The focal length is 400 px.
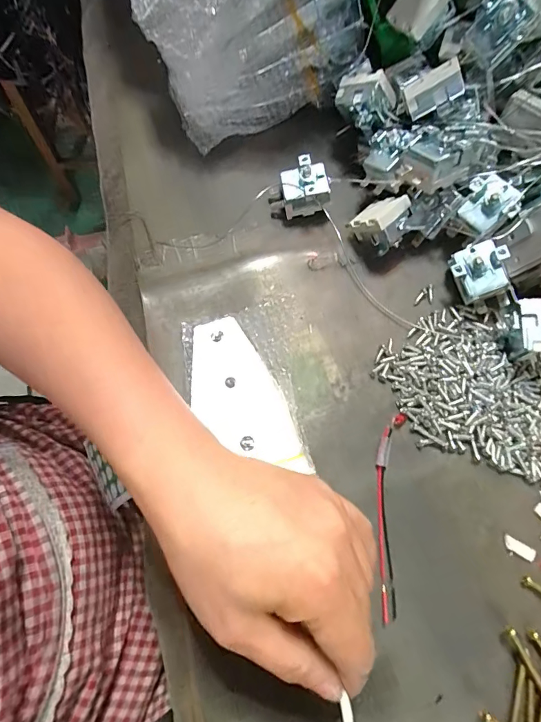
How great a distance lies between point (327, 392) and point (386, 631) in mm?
141

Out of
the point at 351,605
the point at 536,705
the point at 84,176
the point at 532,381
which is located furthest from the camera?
the point at 84,176

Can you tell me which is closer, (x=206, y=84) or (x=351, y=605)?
(x=351, y=605)

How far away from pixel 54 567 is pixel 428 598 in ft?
0.778

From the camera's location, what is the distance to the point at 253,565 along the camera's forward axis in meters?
0.151

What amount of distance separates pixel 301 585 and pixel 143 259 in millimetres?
246

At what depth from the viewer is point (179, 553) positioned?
0.524 ft

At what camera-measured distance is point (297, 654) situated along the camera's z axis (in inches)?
6.31

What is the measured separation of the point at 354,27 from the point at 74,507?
1.400ft

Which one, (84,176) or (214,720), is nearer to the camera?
(214,720)

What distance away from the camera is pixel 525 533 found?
0.242m

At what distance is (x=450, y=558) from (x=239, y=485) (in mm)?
153

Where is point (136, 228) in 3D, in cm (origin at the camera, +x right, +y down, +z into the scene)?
(-10.7, -10.5, 31.5)

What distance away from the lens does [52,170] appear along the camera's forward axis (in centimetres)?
114.4

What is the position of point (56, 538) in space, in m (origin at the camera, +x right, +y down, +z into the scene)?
(-0.147, 0.122, 0.273)

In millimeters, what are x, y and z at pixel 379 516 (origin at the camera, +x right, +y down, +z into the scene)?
(66, 95, 242)

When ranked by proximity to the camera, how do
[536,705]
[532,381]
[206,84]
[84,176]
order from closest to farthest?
[536,705], [532,381], [206,84], [84,176]

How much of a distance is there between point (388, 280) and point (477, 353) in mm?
82

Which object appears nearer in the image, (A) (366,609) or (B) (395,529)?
(A) (366,609)

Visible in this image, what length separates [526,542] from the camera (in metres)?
0.240

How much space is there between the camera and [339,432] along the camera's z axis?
259 mm

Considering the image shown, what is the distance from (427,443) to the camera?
25.9cm

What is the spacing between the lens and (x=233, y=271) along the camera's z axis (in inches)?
11.43
